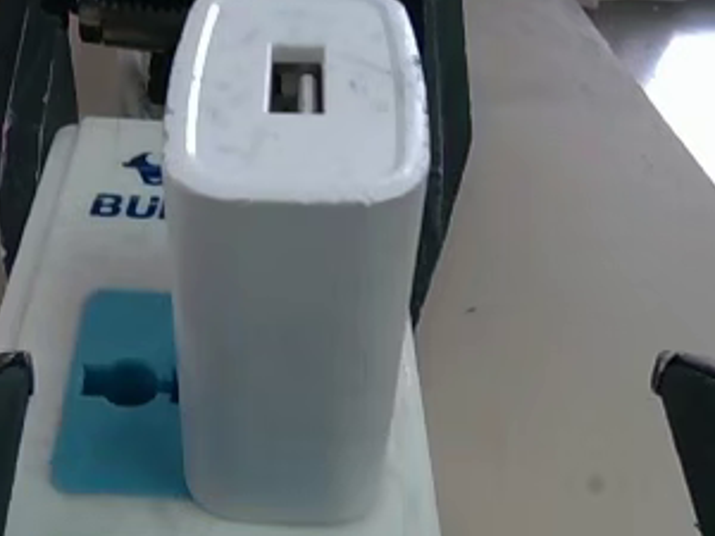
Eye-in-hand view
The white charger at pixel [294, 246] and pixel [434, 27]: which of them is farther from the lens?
pixel [434, 27]
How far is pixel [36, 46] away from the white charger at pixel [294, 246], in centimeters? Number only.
9.8
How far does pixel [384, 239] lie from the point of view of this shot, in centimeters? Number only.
8.9
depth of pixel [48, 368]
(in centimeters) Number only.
12.2
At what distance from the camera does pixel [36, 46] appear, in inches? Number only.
6.4
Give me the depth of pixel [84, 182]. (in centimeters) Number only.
15.0
